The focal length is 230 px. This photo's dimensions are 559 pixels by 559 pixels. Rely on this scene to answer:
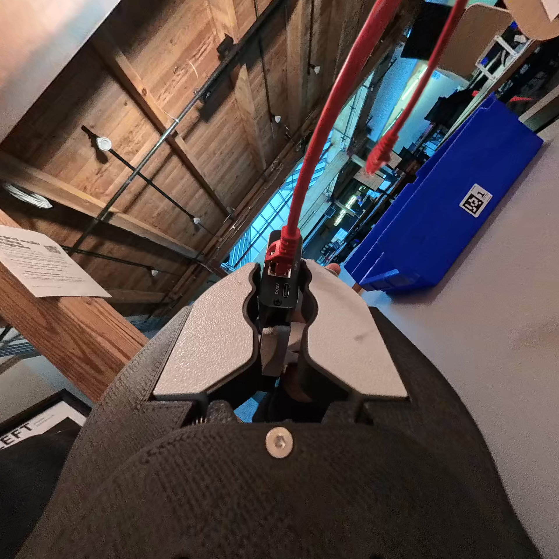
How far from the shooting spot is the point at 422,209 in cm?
32.4

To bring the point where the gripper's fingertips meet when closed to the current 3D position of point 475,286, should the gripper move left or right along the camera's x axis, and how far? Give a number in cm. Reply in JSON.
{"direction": "right", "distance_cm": 20.9}

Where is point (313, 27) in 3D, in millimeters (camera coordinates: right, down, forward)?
(571, -4235, 3946)

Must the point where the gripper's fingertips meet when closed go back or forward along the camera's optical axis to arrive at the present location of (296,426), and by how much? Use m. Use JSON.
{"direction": "back", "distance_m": 0.091}

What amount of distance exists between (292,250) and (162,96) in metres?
3.542

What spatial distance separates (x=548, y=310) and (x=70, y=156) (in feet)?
10.965

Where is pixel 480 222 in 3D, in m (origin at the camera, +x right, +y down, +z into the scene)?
(0.280, -0.080, 0.328)

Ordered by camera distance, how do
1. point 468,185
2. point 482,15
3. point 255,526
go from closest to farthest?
1. point 255,526
2. point 468,185
3. point 482,15

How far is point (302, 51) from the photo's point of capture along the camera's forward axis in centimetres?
372.9

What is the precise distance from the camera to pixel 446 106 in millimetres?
3474

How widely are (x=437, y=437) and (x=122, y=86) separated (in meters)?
3.327

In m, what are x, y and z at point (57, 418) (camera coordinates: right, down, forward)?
(-0.541, 0.339, 0.573)

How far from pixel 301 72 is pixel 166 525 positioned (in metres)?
5.388

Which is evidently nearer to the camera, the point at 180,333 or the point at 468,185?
the point at 180,333

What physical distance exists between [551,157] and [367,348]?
0.418 metres

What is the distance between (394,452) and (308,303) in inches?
2.30

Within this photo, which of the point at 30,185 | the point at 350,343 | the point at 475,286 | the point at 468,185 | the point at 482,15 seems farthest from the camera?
the point at 30,185

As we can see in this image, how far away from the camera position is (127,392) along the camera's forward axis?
0.063 meters

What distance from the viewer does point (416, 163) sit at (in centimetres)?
317.7

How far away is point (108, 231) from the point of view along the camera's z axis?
3.232 meters

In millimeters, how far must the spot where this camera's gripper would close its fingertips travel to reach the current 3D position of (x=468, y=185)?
345

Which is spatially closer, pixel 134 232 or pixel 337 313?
pixel 337 313

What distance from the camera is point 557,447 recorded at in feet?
0.367

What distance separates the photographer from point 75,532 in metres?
0.039

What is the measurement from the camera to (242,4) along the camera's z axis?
2.737 meters

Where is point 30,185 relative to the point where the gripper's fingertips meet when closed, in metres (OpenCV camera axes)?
(-2.067, -0.768, 1.799)

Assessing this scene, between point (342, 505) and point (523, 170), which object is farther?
point (523, 170)
